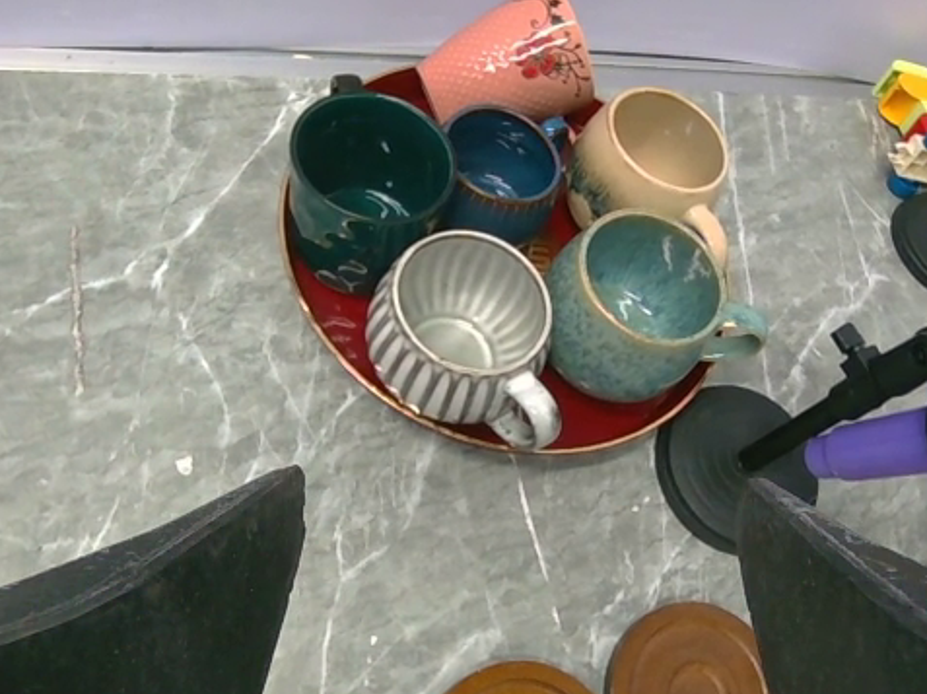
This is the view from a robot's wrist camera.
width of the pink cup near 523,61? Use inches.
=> 2.6 inches
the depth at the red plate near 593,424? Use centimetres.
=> 47.4 centimetres
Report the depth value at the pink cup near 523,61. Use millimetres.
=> 479 millimetres
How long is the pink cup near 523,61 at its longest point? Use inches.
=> 4.1 inches
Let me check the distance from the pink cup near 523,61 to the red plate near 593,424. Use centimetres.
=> 23.4 centimetres
